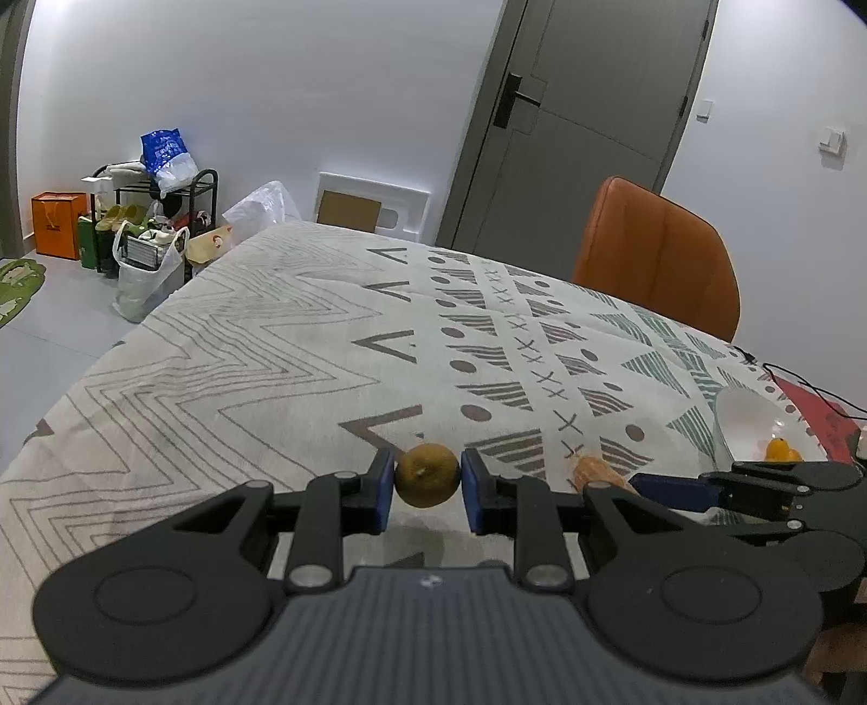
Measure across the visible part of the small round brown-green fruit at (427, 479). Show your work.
Real span ≈ 2.3 cm
Endpoints: (427, 442), (427, 508)
Span in pixels = 508 - 442 = 66 px
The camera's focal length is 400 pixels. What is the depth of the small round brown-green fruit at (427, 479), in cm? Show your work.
Distance = focal length · real span / span in pixels = 400 · 2.3 / 66 = 13.9 cm
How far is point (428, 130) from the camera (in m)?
1.390
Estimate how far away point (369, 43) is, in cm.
117.5
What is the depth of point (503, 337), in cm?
32.2
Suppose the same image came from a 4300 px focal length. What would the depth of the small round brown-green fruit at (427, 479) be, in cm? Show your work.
Distance = focal length · real span / span in pixels = 4300 · 2.3 / 66 = 149.8 cm
